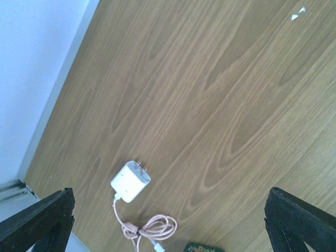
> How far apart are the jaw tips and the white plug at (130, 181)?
I estimate 20.5 cm.
